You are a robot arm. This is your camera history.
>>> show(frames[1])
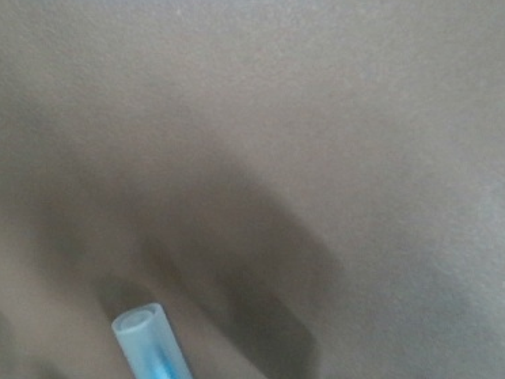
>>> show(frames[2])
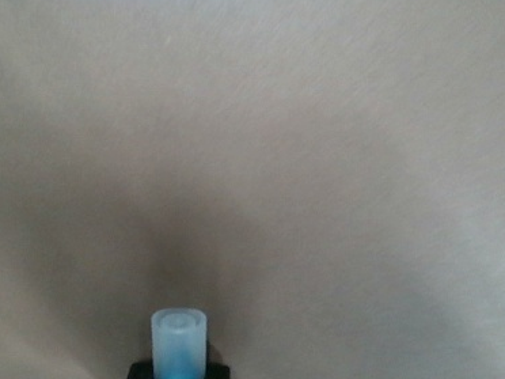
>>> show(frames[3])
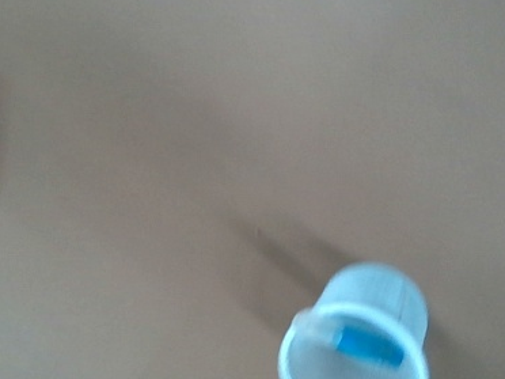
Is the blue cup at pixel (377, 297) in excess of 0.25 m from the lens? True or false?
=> true
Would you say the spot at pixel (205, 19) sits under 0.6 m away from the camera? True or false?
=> true
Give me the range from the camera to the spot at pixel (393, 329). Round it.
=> about 0.31 m
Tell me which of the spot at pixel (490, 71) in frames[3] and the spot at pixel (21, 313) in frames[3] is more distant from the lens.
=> the spot at pixel (21, 313) in frames[3]
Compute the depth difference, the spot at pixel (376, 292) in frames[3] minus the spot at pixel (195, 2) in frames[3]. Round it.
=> about -0.06 m
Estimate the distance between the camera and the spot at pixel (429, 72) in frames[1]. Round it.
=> about 0.14 m
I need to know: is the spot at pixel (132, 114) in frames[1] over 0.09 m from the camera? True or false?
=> true
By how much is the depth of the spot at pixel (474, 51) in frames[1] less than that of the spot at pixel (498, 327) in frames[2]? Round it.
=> 0.02 m
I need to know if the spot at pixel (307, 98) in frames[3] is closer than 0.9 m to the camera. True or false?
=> true
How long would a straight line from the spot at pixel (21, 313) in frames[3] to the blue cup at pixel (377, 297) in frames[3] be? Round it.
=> about 0.38 m
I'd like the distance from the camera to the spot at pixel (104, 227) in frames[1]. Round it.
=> about 0.15 m
